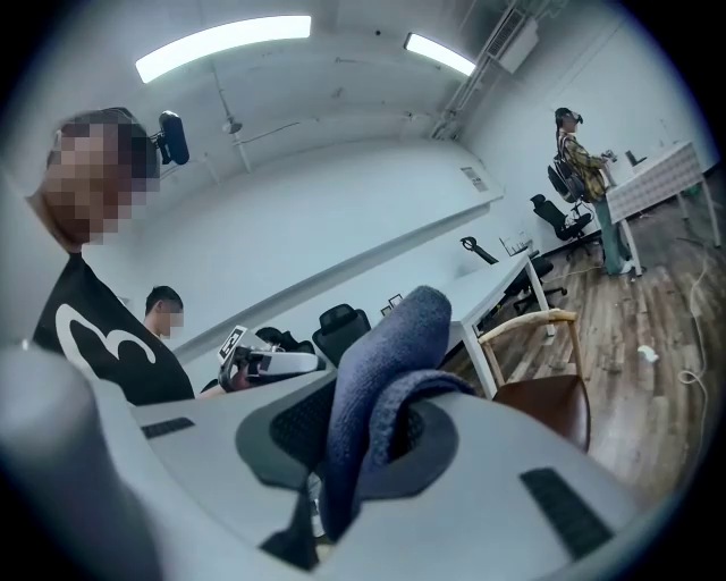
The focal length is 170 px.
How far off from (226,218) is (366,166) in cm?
174.7

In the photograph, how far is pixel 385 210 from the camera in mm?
1787

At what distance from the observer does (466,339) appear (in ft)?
2.43

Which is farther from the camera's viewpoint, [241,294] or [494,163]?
[494,163]

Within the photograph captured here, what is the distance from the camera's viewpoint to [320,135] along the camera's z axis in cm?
164.4

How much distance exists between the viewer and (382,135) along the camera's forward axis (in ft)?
6.71

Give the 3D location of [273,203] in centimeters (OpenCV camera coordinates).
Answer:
(-82.8, -88.4, 154.3)

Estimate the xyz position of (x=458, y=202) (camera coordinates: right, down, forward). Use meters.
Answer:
(1.508, -1.279, 2.111)

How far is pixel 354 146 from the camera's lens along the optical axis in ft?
6.37

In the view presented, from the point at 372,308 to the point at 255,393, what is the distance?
163.6 centimetres

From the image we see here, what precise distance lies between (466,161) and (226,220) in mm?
4014

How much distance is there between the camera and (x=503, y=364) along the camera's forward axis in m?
1.10

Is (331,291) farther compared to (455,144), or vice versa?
(455,144)

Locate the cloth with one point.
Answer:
(381, 385)

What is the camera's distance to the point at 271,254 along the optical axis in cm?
144.3

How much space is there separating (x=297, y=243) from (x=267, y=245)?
0.29 m

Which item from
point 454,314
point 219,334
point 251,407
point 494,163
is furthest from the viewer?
point 494,163

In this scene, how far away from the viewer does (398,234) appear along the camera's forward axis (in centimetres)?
175.5
